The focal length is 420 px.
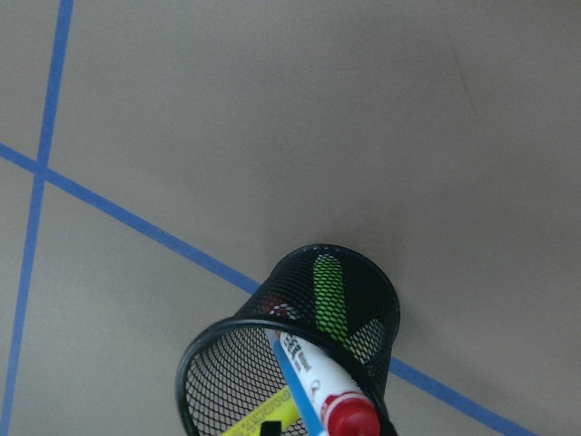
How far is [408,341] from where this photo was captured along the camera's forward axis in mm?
242

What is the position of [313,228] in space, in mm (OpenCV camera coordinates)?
(13, 7, 243)

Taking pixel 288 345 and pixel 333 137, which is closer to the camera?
pixel 288 345

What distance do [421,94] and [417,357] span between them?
147mm

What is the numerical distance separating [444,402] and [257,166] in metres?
0.18

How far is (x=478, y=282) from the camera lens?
221 millimetres

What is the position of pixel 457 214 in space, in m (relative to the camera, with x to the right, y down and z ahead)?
(0.086, -0.001, 0.216)

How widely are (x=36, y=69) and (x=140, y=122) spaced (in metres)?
0.08

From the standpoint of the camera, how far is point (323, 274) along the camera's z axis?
0.668 ft

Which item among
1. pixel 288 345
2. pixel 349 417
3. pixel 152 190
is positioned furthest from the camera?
pixel 152 190

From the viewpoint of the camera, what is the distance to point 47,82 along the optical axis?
27.5cm

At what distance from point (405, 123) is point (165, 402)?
0.27 meters

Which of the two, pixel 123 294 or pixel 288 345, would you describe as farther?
pixel 123 294

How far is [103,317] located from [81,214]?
0.08 metres

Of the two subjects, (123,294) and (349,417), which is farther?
(123,294)

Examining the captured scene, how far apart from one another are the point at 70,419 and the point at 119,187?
8.83 inches

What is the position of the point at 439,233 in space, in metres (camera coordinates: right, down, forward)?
(0.079, 0.009, 0.221)

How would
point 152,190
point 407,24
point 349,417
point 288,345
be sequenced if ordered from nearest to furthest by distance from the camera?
point 349,417 → point 288,345 → point 407,24 → point 152,190

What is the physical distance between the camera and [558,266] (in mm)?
207

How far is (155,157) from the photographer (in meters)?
0.26

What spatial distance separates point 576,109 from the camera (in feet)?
0.62

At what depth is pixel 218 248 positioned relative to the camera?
0.876 feet

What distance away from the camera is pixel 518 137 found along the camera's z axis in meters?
0.20
